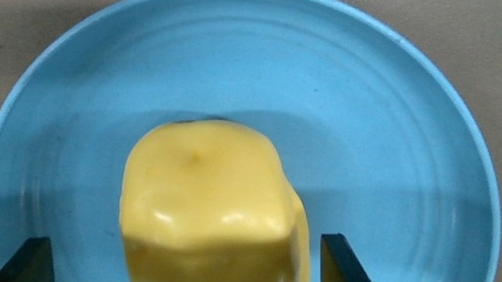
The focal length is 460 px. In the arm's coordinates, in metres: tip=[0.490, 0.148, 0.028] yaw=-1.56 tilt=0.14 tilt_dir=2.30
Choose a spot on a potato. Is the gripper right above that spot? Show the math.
Potato: at (213, 244)
Going straight down, the gripper lands at: (189, 255)
Gap right in the image ~ 0.011 m
Gap up in the image ~ 0.017 m
Image right, in the arm's axes = (cos(yaw), sin(yaw)) = (cos(-1.56), sin(-1.56)) = (0.011, -1.000)
Image up, in the arm's axes = (-sin(yaw), cos(yaw)) = (1.000, 0.011)
Move = gap right * image right + gap up * image up = 0.011 * (0.011, -1.000) + 0.017 * (1.000, 0.011) = (0.017, -0.011) m
New position = tip + move = (0.490, 0.148) + (0.017, -0.011) = (0.507, 0.137) m
Length of the move = sqrt(0.017**2 + (-0.011)**2) = 0.02025 m
Lined up (within 0.02 m)? 0.02025 >= 0.02, so no
